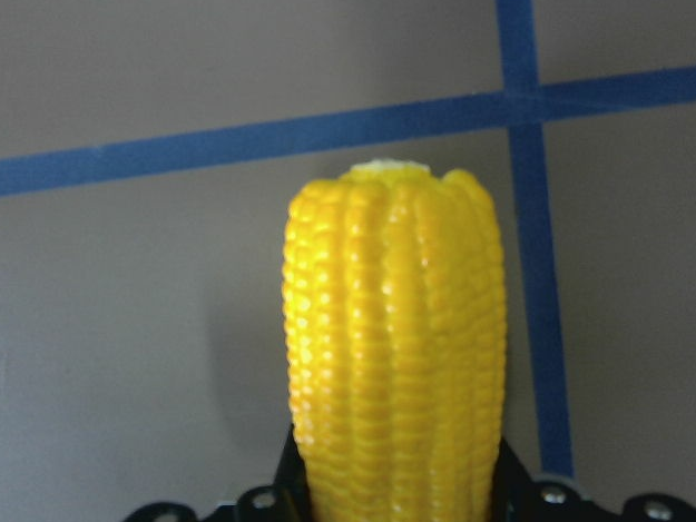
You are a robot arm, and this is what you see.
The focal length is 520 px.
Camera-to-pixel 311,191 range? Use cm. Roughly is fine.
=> 12 centimetres.
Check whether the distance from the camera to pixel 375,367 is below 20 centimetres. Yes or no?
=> Yes.
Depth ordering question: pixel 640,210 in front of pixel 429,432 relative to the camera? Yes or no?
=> No.
